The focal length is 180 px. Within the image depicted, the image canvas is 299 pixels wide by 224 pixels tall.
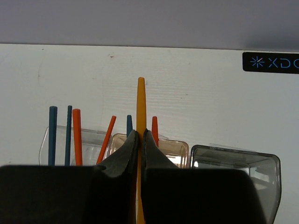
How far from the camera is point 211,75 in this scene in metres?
0.27

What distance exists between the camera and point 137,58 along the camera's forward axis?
0.30 m

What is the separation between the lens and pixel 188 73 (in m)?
0.28

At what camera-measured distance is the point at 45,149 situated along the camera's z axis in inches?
10.69

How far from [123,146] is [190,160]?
3.69 inches

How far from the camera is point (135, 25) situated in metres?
0.27

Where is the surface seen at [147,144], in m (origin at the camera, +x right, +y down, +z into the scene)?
(-0.001, 0.018, 0.110)

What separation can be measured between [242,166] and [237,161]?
0.02m

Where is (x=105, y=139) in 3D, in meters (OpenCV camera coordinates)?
(-0.045, 0.026, 0.187)

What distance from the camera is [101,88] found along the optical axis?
0.958 feet

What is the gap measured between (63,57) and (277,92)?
34.7 centimetres

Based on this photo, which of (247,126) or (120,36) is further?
(120,36)

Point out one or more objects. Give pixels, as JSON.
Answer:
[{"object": "slim orange plastic utensil", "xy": [140, 100]}]

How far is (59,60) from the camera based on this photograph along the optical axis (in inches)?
12.71

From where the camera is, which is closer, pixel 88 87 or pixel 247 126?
pixel 247 126

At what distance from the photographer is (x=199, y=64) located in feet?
0.92

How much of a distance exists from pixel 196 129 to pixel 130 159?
0.577 ft

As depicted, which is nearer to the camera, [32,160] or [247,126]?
[247,126]
